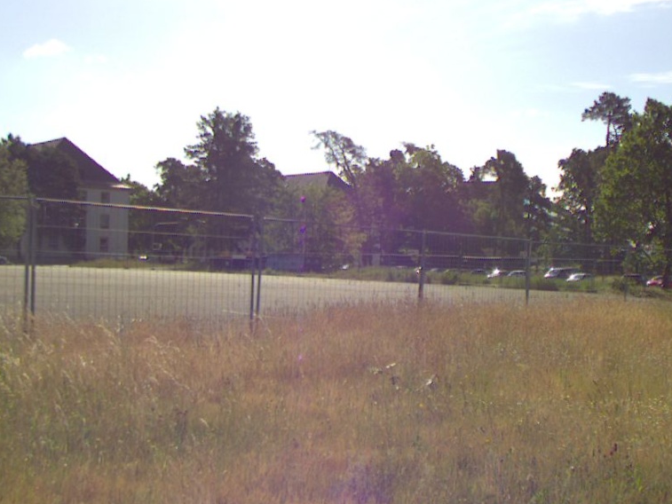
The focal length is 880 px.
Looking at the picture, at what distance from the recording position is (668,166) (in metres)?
52.7

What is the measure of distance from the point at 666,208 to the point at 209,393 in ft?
174

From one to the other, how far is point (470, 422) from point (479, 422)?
8 cm

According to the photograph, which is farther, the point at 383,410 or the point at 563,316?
the point at 563,316

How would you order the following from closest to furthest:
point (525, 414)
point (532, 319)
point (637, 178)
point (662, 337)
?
point (525, 414), point (532, 319), point (662, 337), point (637, 178)

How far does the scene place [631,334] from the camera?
34.8 feet

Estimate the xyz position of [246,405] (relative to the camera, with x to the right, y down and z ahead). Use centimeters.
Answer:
(-72, 118, 693)

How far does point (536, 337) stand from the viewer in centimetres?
1086

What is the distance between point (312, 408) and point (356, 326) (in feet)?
11.0

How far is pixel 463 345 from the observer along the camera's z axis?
963 centimetres

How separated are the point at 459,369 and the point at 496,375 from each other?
3.88 ft

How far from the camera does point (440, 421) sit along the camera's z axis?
6564mm

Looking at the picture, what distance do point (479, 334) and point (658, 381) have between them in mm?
1838

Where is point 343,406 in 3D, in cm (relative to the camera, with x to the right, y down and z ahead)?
(6, 123, 723)

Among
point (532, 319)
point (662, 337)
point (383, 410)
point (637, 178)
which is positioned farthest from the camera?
point (637, 178)

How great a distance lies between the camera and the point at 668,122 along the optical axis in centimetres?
5403

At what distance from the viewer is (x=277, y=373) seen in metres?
7.73

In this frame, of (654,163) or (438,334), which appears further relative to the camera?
(654,163)

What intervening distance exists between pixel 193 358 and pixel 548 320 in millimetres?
5070

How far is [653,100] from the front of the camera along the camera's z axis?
5360cm

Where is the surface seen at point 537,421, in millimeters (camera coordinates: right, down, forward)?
(1476, 1205, 6505)

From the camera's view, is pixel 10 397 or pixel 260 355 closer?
pixel 10 397

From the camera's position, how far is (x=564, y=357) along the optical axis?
972cm
